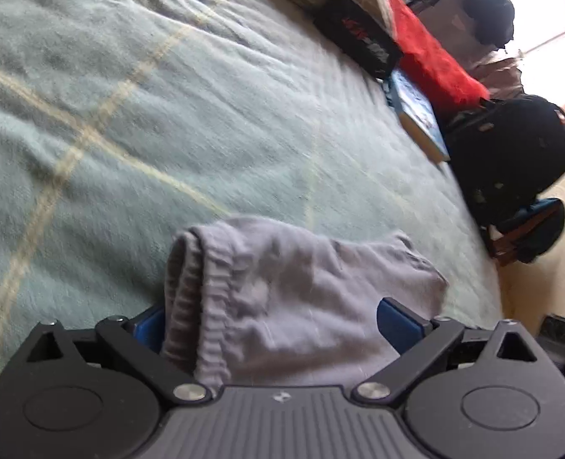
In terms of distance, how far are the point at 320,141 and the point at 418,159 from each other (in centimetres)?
33.7

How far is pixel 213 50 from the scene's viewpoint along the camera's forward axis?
0.774 feet

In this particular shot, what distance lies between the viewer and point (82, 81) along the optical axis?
0.139 m

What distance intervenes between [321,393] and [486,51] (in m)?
2.322

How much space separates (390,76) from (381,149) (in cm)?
28.1

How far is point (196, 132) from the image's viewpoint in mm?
188

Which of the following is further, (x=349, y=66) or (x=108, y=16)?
(x=349, y=66)

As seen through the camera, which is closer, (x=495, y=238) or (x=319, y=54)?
(x=319, y=54)

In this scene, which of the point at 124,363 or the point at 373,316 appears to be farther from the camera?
the point at 373,316

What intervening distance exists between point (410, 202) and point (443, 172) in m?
0.341

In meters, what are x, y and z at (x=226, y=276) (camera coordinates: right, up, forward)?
(-0.022, -0.018, 0.120)

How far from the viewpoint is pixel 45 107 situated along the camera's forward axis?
0.119 meters

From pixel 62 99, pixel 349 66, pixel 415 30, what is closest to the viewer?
pixel 62 99

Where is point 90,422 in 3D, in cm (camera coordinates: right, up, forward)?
(-3.9, -3.9, 4.6)

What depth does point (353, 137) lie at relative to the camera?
36.3 cm

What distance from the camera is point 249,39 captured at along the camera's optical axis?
0.961 feet

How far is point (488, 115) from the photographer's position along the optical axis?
710mm

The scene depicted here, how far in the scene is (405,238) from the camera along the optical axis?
0.326 meters

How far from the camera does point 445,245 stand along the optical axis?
1.513ft

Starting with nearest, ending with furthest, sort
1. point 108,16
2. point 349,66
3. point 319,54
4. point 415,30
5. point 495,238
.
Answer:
point 108,16 → point 319,54 → point 349,66 → point 415,30 → point 495,238

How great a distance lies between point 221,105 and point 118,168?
10.2cm

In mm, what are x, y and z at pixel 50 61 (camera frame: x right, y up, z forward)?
(-136, 98, 125)

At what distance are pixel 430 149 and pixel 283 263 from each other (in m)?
0.592
